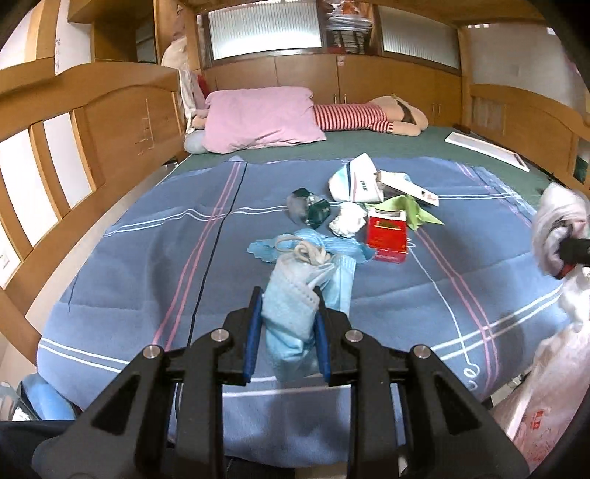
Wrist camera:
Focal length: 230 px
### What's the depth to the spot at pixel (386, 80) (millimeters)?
1121 millimeters

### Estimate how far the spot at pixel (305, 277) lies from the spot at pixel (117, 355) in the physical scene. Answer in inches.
9.6 inches

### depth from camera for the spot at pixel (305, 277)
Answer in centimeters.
11.2 centimeters

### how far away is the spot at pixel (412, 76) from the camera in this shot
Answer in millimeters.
1081 millimeters

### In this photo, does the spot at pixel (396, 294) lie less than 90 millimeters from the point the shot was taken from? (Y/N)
N

